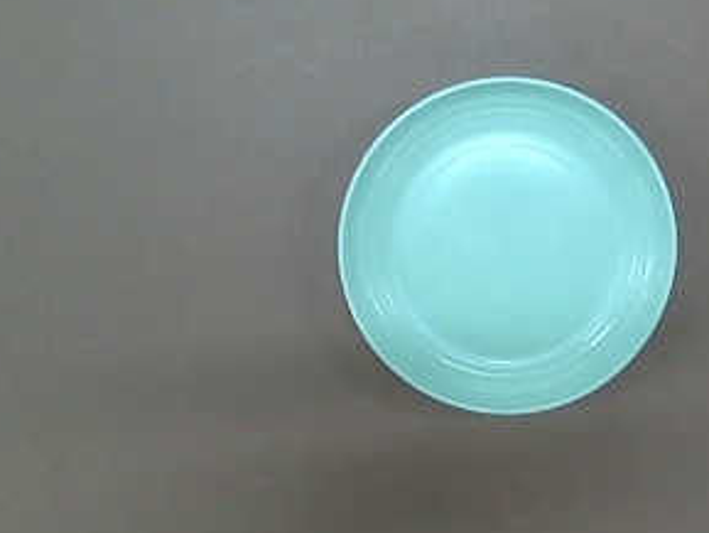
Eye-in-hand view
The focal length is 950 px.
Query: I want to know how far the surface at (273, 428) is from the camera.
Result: 60.3 cm from the camera.
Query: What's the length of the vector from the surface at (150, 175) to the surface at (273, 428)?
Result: Estimated: 17.0 cm.
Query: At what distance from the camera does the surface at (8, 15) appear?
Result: About 58.4 cm from the camera.
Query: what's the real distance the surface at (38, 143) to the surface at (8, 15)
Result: approx 7.4 cm
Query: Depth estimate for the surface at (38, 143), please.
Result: Maybe 59.2 cm.
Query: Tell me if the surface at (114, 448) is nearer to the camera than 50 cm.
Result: nope
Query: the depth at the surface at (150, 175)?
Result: Maybe 58.9 cm.
